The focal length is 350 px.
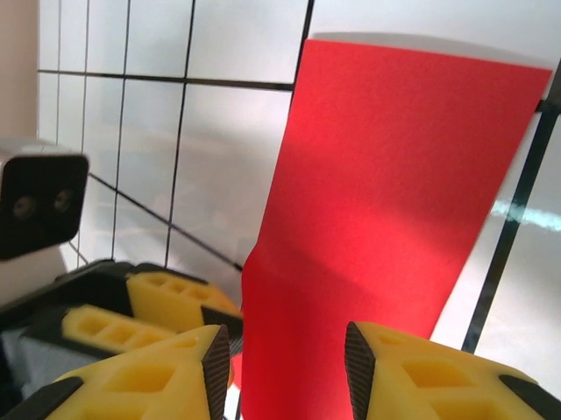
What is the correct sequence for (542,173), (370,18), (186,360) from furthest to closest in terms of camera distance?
1. (370,18)
2. (542,173)
3. (186,360)

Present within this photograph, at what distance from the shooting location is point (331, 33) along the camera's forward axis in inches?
5.76

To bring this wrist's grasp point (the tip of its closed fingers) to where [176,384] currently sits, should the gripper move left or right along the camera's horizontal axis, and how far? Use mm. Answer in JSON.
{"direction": "left", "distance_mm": 21}

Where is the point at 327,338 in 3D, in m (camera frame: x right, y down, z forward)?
(0.021, 0.057, 0.157)

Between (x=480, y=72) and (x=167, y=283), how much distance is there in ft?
0.508

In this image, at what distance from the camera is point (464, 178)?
0.114 meters

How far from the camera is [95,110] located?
13.44 inches

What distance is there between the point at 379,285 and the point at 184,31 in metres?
0.199

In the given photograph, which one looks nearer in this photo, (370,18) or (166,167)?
(370,18)

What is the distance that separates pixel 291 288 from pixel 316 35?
0.118 meters

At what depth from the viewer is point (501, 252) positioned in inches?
4.23

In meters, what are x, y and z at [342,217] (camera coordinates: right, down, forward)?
(0.026, 0.002, 0.148)

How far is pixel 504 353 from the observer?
0.356ft

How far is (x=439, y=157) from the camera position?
11.9 cm

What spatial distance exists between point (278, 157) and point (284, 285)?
6.4cm

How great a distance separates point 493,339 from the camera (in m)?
0.111

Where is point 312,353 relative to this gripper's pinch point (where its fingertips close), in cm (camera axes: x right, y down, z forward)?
(1.3, 3.2, 7.0)

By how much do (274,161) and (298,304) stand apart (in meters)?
0.071

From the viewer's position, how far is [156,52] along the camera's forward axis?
0.252 meters

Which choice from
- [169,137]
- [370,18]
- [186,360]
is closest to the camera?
[186,360]

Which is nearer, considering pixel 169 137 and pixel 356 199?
pixel 356 199

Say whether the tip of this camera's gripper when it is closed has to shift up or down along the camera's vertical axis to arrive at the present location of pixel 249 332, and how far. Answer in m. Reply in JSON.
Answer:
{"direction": "down", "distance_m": 0.032}

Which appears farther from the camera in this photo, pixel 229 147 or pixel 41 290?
pixel 229 147

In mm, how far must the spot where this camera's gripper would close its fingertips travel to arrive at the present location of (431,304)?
61

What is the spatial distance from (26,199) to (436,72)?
0.511 feet

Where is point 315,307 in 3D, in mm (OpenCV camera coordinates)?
(16, 44, 161)

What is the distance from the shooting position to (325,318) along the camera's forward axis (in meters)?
0.157
